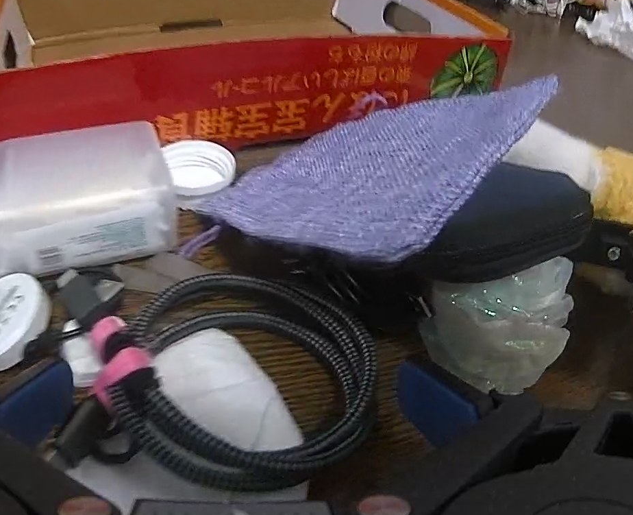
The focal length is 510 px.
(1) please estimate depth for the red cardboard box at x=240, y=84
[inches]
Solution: 9.6 in
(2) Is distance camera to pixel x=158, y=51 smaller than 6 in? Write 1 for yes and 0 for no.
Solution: 0
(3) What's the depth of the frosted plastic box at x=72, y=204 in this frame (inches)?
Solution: 7.0 in
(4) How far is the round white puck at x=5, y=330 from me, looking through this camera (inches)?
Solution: 6.0 in
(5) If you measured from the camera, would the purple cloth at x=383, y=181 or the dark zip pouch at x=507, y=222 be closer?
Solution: the dark zip pouch
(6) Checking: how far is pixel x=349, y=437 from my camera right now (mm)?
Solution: 150 mm
